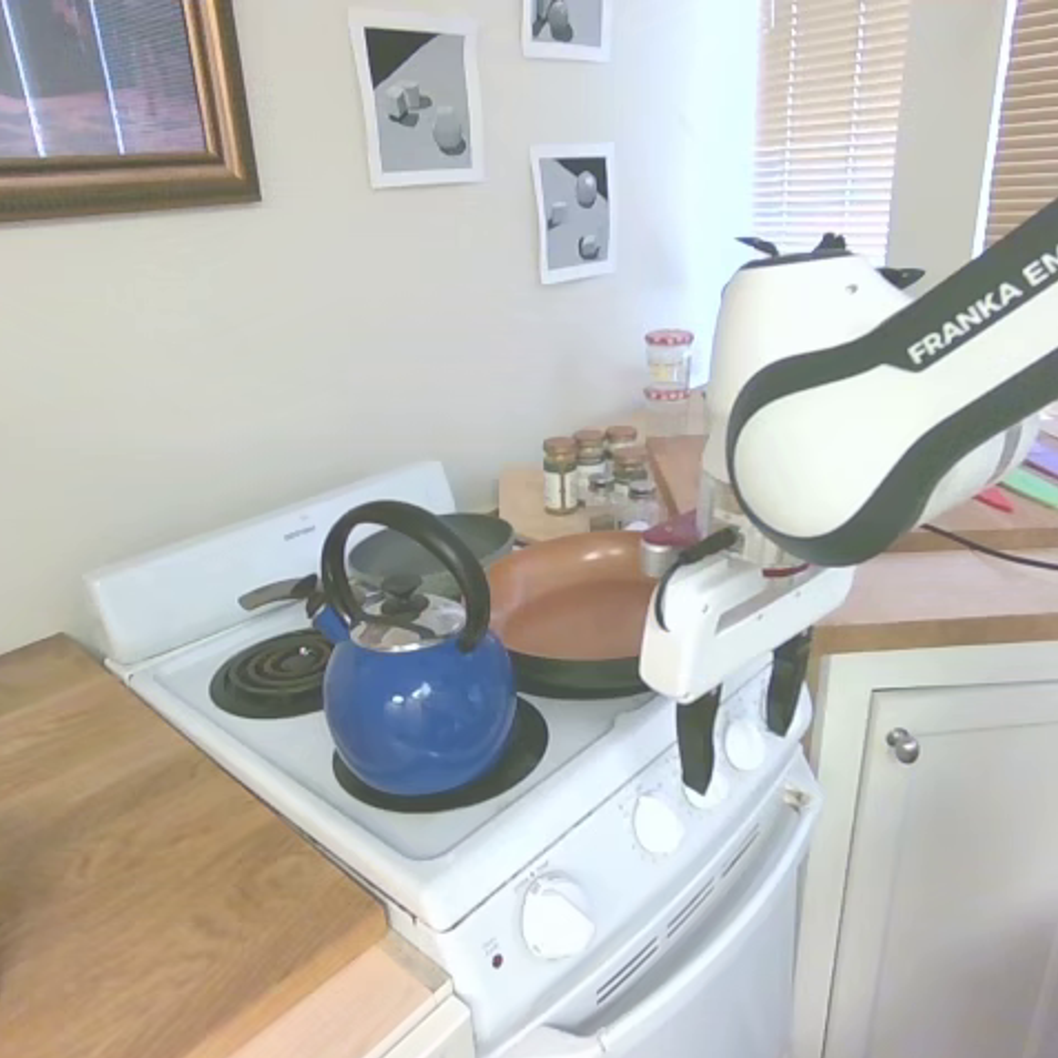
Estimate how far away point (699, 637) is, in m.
0.518
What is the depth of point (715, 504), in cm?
53.6
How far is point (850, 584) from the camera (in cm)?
62.7
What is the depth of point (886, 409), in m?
0.359
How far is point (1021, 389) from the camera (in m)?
0.327
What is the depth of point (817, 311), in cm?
46.8
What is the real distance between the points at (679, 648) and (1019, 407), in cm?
23.5
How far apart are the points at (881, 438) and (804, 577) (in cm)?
23.9
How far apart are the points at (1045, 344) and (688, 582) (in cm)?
23.5
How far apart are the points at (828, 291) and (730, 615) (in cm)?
19.7
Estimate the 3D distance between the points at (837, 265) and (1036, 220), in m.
0.152
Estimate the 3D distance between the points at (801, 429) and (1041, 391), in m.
0.090
